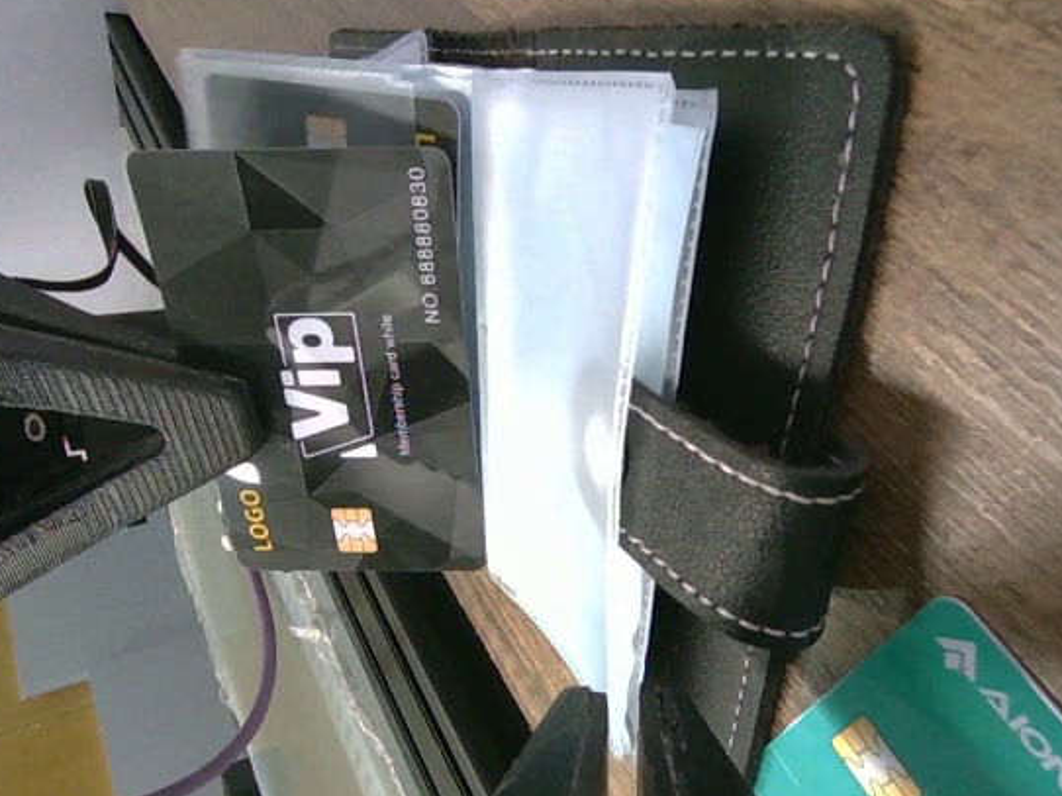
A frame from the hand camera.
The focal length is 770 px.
If the card holder at (741,555) were picked up and set down at the black VIP credit card at (310,265), it would have traveled across the image to the left.
With respect to the card holder at (741,555), the teal VIP card at (937,789) is positioned to the right in the frame.
the black VIP credit card at (310,265) is the destination; in depth from the camera, the card holder at (741,555) goes farther
The answer for where the card holder at (741,555) is vertically in the image relative to the black VIP credit card at (310,265) is down.
the black VIP credit card at (310,265) is the destination; in depth from the camera, the teal VIP card at (937,789) goes farther
The way the card holder at (741,555) must go, vertically in the frame, to land at the teal VIP card at (937,789) is down.
